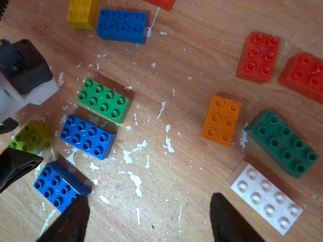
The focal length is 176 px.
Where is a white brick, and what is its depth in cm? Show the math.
Pixel: (264, 196)
Edge pixels: (253, 209), (274, 185)
Apparent size = √((274 - 253)² + (209 - 185)²) = 32 px
True size ≈ 3.2 cm
Depth = focal length × true size / apparent size = 176 × 3.2 / 32 = 17.6 cm
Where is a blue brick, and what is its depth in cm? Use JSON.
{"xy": [60, 186], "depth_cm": 21.8}
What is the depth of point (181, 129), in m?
0.22
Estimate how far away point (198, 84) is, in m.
0.23
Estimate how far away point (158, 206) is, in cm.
21.4
